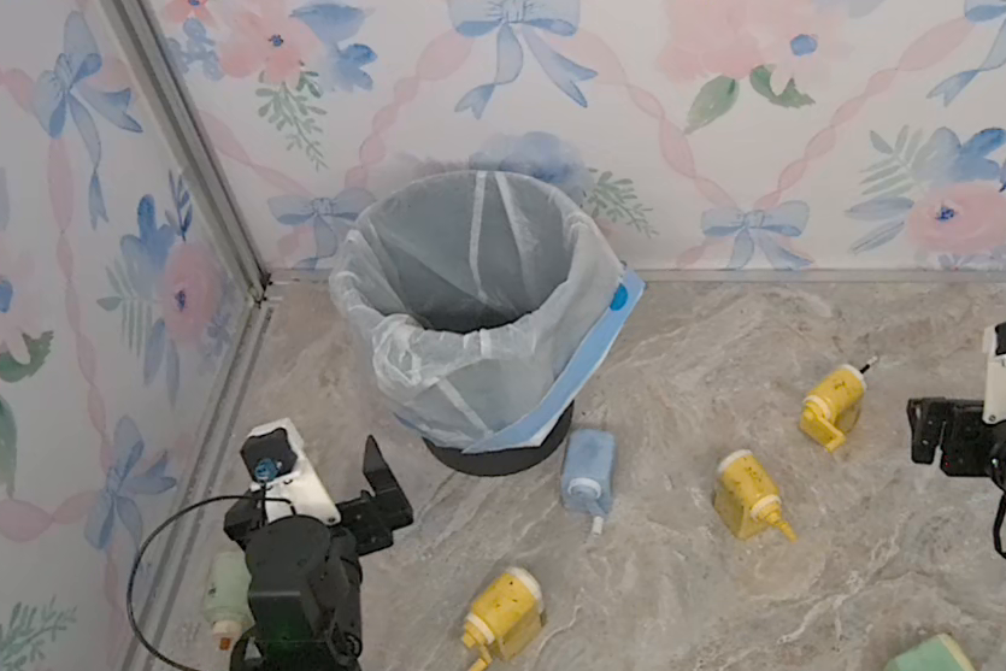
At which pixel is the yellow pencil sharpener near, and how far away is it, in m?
(505, 621), 0.848 m
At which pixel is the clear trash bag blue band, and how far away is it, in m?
(495, 298), 1.031 m
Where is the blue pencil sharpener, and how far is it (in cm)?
(590, 457), 95.9 cm
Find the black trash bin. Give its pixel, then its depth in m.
(481, 465), 1.034 m
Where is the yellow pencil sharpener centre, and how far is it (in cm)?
(746, 496), 93.2 cm
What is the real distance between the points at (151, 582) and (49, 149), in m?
0.470
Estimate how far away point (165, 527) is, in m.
0.595
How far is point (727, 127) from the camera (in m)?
1.088
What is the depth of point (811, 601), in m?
0.942
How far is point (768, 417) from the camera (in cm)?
109.1
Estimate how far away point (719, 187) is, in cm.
116.1
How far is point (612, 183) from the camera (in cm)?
115.7
